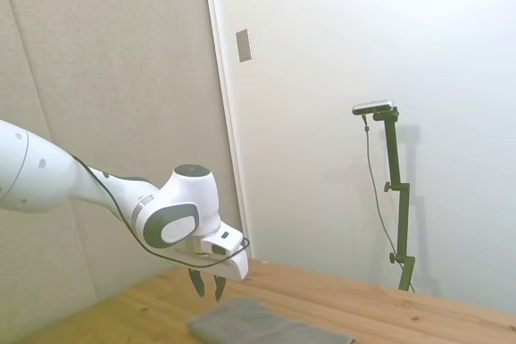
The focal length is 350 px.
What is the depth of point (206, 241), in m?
0.72
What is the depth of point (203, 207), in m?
0.68
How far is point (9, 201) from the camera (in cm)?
44.2
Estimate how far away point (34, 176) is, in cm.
44.2
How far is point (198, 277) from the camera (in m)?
0.83
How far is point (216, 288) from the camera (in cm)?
82.3
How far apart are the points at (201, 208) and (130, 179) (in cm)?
16.0
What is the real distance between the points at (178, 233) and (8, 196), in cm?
26.9
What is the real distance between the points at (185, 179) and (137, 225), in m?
0.12
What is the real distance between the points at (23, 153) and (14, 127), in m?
0.04
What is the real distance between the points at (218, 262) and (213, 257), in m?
0.01
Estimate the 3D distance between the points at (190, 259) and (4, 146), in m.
0.44
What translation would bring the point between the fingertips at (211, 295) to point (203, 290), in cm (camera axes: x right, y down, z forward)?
-1.7, -1.2, -0.4
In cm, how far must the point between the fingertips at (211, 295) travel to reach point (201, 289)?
3.3
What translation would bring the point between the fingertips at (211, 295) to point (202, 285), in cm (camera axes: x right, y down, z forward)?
-1.9, -2.8, -1.8
